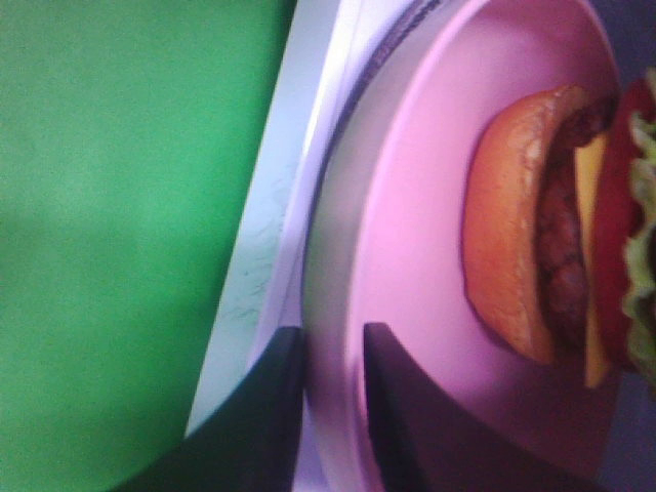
**Question:** how far the burger at [554, 224] from gripper fingers
Report lengths in centimetres.
**Answer:** 9.5 centimetres

